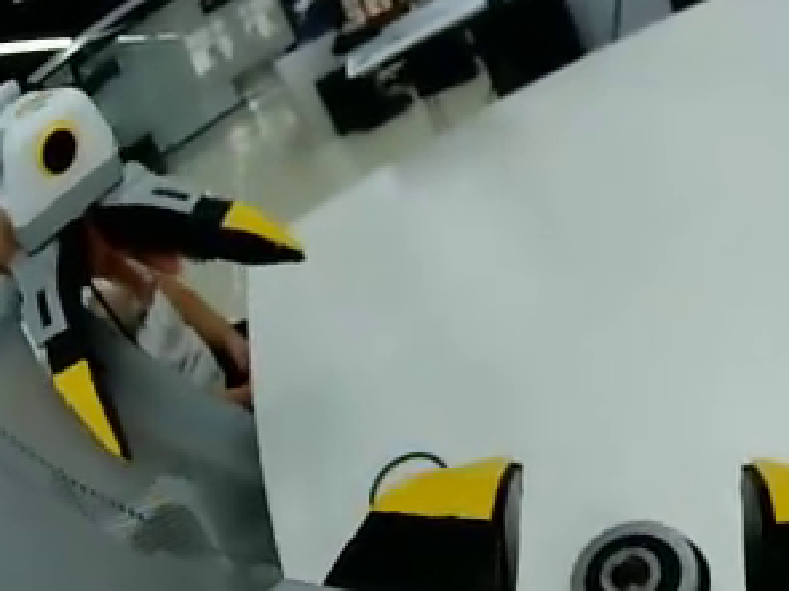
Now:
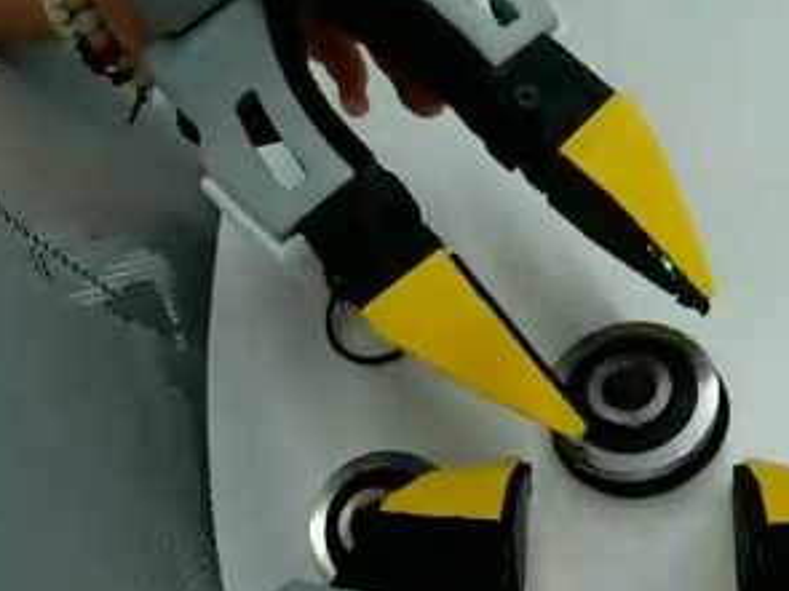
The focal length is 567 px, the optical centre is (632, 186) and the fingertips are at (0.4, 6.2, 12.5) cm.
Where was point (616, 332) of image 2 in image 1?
[614, 535]
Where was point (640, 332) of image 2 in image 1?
[633, 532]
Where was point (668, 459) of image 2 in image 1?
out of view
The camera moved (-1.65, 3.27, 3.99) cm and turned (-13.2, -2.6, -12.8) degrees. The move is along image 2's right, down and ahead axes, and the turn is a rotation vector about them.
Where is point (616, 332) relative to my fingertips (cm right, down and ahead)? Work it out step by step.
Same point in image 1: (614, 535)
Lens distortion: too large to triangulate
Estimated depth ≈ 13.6 cm
Right of the camera = (x − centre x) × depth ÷ focal length = (616 − 632) × 13.6 ÷ 567 = -0.4 cm
Down from the camera = (y − centre y) × depth ÷ focal length = (332 − 186) × 13.6 ÷ 567 = 3.5 cm
From the fingertips = (right, down, depth) − fingertips = (-0.4, 3.5, 13.6) − (0.4, 6.2, 12.5) = (-0.8, -2.7, 1.1) cm
Between the fingers? no
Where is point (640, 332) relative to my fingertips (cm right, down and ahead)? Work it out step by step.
Same point in image 1: (633, 532)
Lens distortion: too large to triangulate
Estimated depth ≈ 13.5 cm
Right of the camera = (x − centre x) × depth ÷ focal length = (640 − 632) × 13.5 ÷ 567 = 0.2 cm
Down from the camera = (y − centre y) × depth ÷ focal length = (332 − 186) × 13.5 ÷ 567 = 3.5 cm
From the fingertips = (right, down, depth) − fingertips = (0.2, 3.5, 13.5) − (0.4, 6.2, 12.5) = (-0.2, -2.7, 1.0) cm
Between the fingers? no
